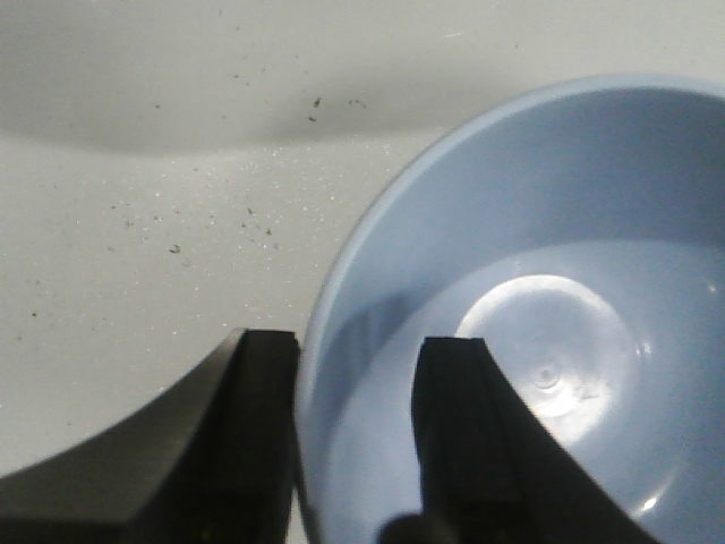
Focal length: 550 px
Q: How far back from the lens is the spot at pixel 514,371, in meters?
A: 0.157 m or so.
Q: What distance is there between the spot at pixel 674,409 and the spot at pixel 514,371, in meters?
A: Around 0.043 m, point to point.
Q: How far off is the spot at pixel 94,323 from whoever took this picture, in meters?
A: The depth is 0.155 m.
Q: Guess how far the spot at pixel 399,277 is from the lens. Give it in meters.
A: It's roughly 0.137 m from the lens.
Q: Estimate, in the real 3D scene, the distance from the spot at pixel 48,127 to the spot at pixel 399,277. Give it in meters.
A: roughly 0.107 m
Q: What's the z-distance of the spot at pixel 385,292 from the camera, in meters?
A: Estimated at 0.136 m.
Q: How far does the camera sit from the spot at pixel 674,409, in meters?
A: The spot at pixel 674,409 sits about 0.151 m away.
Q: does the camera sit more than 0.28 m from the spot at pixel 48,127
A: Nope.
